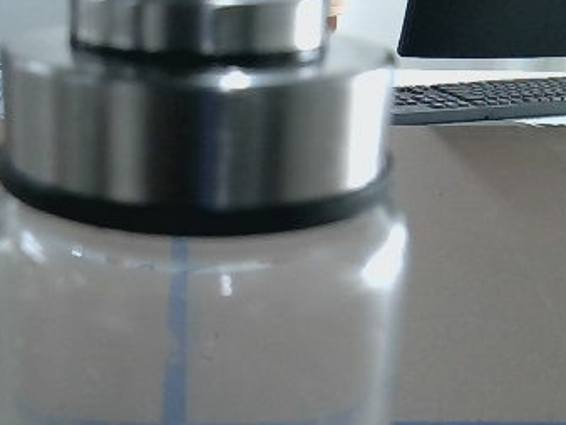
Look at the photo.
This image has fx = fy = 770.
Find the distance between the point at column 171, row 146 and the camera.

9.2in

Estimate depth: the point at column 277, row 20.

11.4in

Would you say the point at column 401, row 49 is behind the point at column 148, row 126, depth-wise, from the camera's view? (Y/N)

Y

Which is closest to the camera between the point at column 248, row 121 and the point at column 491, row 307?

the point at column 248, row 121

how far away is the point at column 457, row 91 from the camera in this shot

46.0in

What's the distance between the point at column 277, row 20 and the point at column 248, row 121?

2.3in

